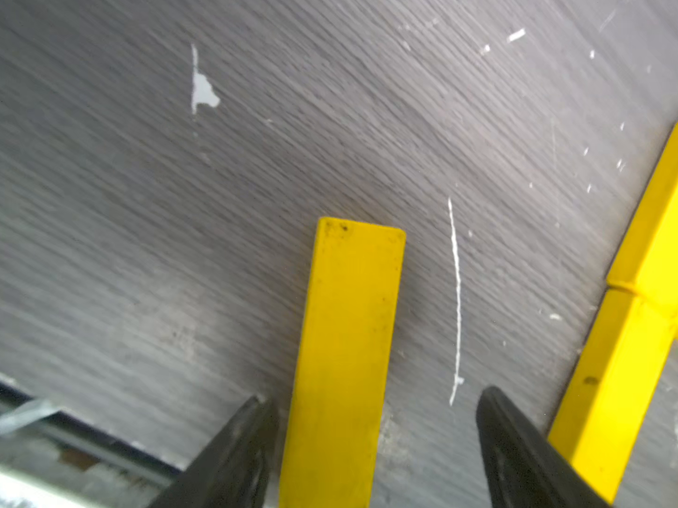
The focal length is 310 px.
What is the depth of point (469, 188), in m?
0.12
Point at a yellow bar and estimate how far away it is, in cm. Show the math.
Location: (358, 252)
Opposite edges: (296, 367), (386, 380)
Apparent size = sqrt((386 - 296)^2 + (380 - 367)^2) = 91 px
Actual size: about 2.8 cm
Distance from the camera = focal length * actual size / apparent size = 310 * 2.8 / 91 = 9.5 cm
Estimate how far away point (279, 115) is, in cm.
10.6
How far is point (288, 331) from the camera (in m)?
0.11
